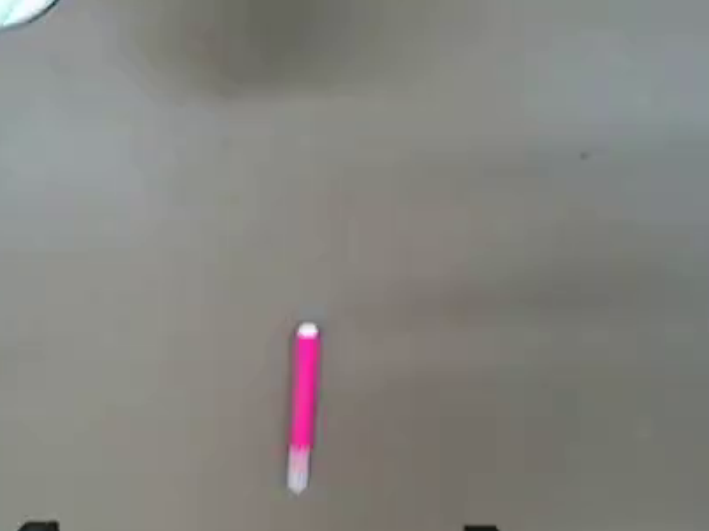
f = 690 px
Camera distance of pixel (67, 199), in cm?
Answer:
48.2
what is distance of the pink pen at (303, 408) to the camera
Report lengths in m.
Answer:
0.512
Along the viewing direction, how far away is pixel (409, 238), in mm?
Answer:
506
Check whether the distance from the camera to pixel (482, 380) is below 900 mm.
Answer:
yep
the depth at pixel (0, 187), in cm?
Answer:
47.7
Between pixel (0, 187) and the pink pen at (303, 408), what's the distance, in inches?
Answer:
10.8
